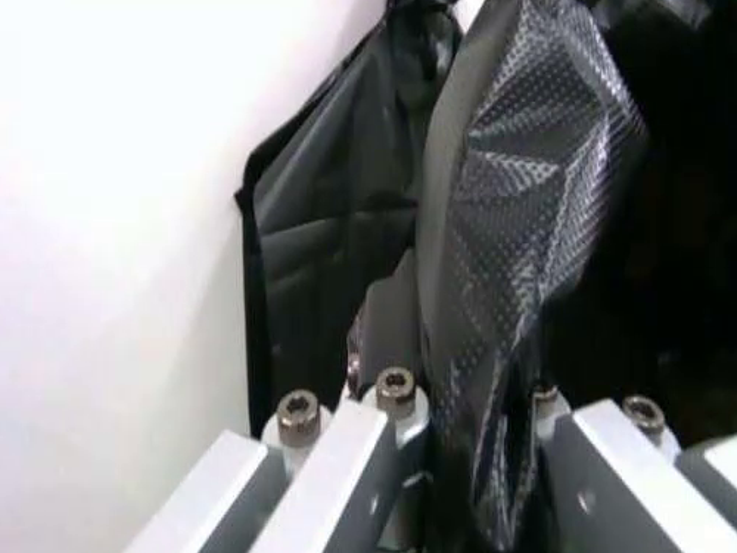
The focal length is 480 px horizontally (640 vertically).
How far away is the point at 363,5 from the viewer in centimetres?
36.8

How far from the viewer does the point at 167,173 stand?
0.34m

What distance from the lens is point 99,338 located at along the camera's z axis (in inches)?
13.25

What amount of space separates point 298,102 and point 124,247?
143 millimetres

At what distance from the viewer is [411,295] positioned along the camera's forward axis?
116 millimetres

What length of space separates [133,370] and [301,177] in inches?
6.22

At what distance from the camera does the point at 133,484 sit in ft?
1.19

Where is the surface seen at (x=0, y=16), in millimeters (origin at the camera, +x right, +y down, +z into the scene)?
(-212, -113, 286)

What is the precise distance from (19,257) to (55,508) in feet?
0.44

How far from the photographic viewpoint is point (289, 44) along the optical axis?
1.156ft

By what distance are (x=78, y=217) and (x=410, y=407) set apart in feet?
0.99

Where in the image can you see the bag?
(516, 252)

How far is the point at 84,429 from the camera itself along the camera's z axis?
34.2 centimetres

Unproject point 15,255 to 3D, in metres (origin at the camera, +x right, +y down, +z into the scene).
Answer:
(-0.220, -0.010, 0.309)

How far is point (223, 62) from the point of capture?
0.34 m
